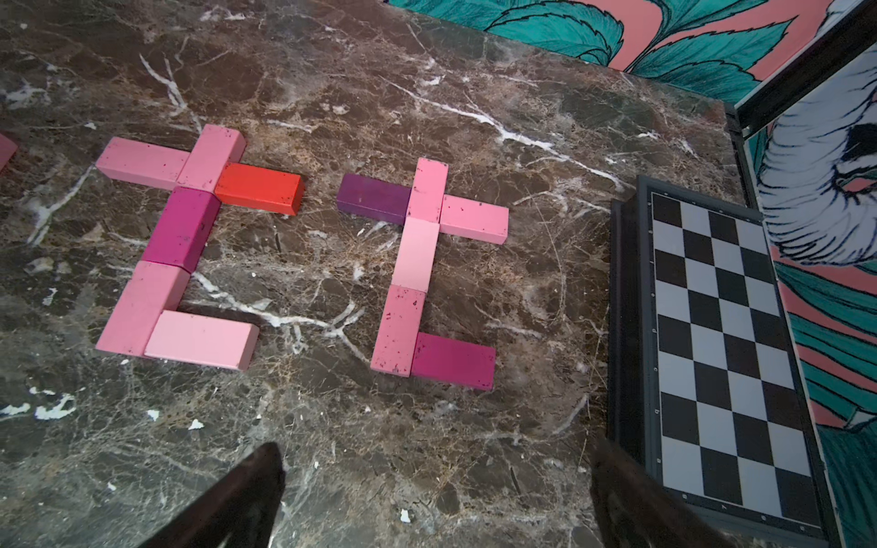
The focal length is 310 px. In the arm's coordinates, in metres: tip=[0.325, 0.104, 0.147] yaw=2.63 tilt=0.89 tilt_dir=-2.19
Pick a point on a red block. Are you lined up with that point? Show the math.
Red block: pixel (263, 189)
Spot straight below the gripper: (412, 440)
Gap right in the picture ≈ -0.129 m
Gap up in the picture ≈ 0.172 m
Picture right, in the arm's axes = (cos(yaw), sin(yaw)) = (cos(2.63), sin(2.63)) = (-0.872, 0.490)
Picture up, in the arm's axes = (-sin(yaw), cos(yaw)) = (-0.490, -0.872)
Move = gap right * picture right + gap up * picture up = -0.129 * (-0.872, 0.490) + 0.172 * (-0.490, -0.872) = (0.028, -0.213) m
Goal = tip + move = (0.325, 0.104) + (0.028, -0.213) = (0.353, -0.109) m
Distance to move = sqrt(0.028^2 + (-0.213)^2) = 0.215 m
Lined up (within 0.02 m)? 0.215 >= 0.02, so no
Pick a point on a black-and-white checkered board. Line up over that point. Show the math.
Black-and-white checkered board: pixel (735, 459)
Spot straight below the gripper: (412, 440)
Gap right in the picture ≈ 0.219 m
Gap up in the picture ≈ -0.010 m
Picture right, in the arm's axes = (cos(yaw), sin(yaw)) = (cos(2.63), sin(2.63)) = (-0.872, 0.490)
Picture up, in the arm's axes = (-sin(yaw), cos(yaw)) = (-0.490, -0.872)
Move = gap right * picture right + gap up * picture up = 0.219 * (-0.872, 0.490) + (-0.010) * (-0.490, -0.872) = (-0.186, 0.116) m
Goal = tip + move = (0.325, 0.104) + (-0.186, 0.116) = (0.139, 0.220) m
Distance to move = sqrt((-0.186)^2 + 0.116^2) = 0.219 m
Lined up to begin with (within 0.02 m)? 0.219 >= 0.02, so no
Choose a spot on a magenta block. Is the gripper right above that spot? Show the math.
Magenta block: pixel (181, 233)
Spot straight below the gripper: (412, 440)
Gap right in the picture ≈ -0.179 m
Gap up in the picture ≈ 0.130 m
Picture right, in the arm's axes = (cos(yaw), sin(yaw)) = (cos(2.63), sin(2.63)) = (-0.872, 0.490)
Picture up, in the arm's axes = (-sin(yaw), cos(yaw)) = (-0.490, -0.872)
Move = gap right * picture right + gap up * picture up = -0.179 * (-0.872, 0.490) + 0.130 * (-0.490, -0.872) = (0.092, -0.201) m
Goal = tip + move = (0.325, 0.104) + (0.092, -0.201) = (0.417, -0.097) m
Distance to move = sqrt(0.092^2 + (-0.201)^2) = 0.221 m
Lined up (within 0.02 m)? 0.221 >= 0.02, so no
